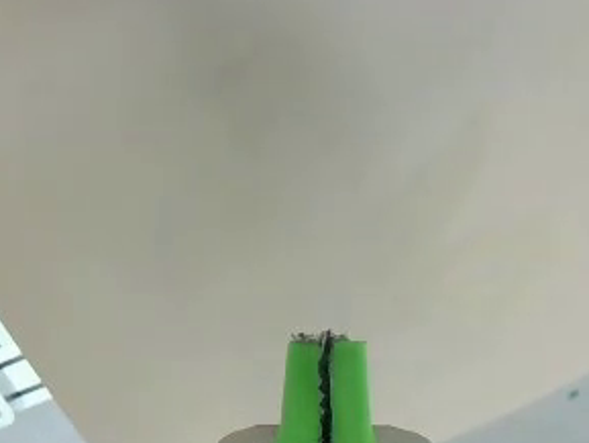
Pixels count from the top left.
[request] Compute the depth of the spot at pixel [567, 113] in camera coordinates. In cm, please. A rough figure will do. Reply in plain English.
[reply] The spot at pixel [567, 113] has a depth from the camera of 38 cm.
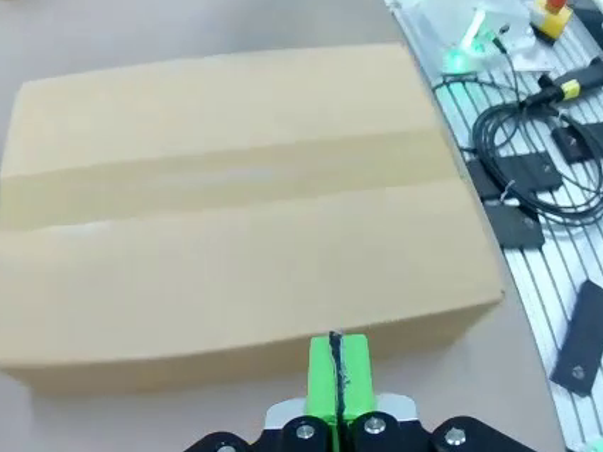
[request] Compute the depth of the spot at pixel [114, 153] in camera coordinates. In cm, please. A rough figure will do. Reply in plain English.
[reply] The spot at pixel [114, 153] has a depth from the camera of 36 cm.
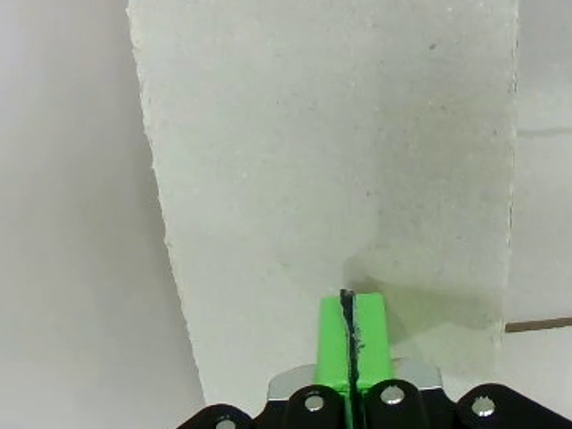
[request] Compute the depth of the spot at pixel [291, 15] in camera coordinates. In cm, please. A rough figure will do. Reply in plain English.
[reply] The spot at pixel [291, 15] has a depth from the camera of 13 cm.
